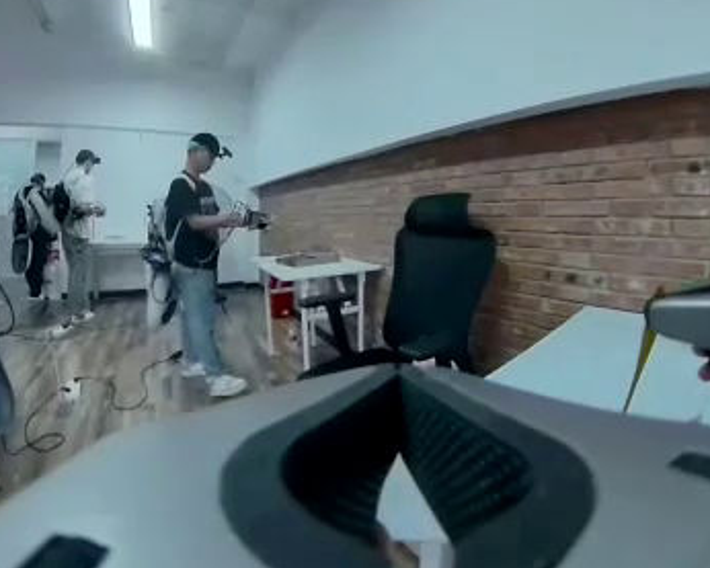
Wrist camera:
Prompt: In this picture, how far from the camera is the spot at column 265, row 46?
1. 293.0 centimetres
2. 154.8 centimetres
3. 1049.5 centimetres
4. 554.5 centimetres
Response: 1

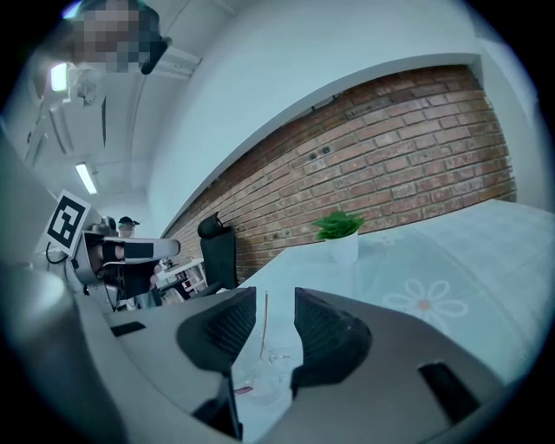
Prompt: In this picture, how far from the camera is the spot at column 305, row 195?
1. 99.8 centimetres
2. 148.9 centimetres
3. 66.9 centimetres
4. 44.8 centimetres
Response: 3

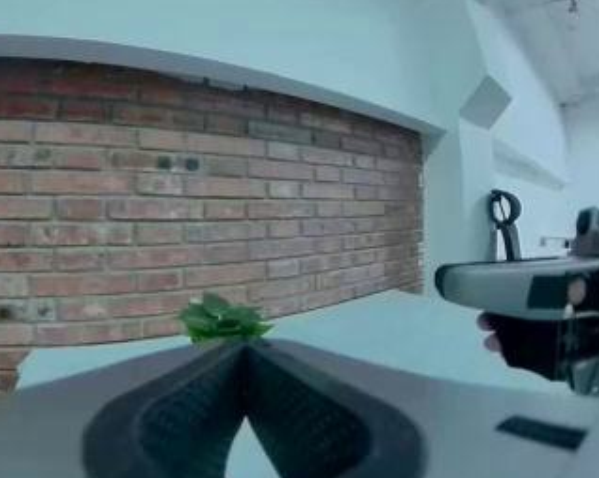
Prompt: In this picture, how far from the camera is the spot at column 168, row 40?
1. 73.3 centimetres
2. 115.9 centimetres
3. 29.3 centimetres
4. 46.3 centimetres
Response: 4

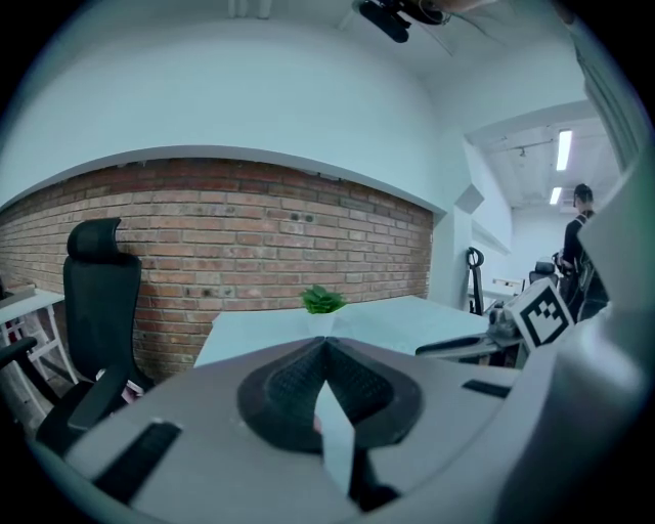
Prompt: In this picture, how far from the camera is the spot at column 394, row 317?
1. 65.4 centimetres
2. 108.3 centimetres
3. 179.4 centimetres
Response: 1

